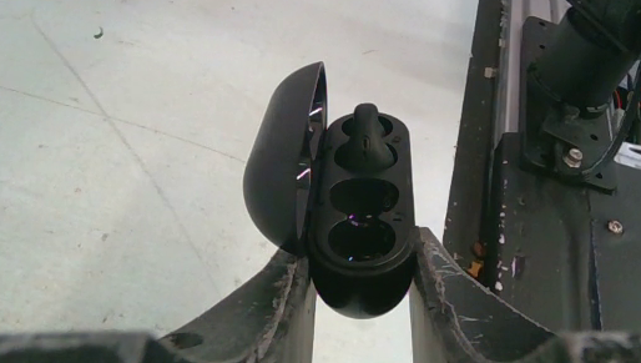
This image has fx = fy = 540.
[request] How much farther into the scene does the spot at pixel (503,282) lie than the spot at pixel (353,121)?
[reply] 144 millimetres
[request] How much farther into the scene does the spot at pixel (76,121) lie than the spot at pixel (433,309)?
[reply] 230 millimetres
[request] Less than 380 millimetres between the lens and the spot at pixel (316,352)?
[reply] yes
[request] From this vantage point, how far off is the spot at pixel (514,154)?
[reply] 361 millimetres
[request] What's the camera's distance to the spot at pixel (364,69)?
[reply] 399 millimetres
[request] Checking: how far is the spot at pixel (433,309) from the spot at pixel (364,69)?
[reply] 328 millimetres
